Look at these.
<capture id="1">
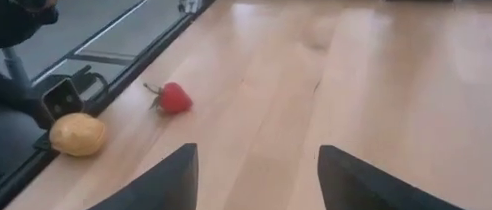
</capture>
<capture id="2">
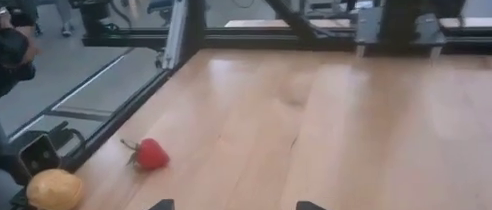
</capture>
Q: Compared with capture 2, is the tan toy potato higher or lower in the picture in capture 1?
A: higher
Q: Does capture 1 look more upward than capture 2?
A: no
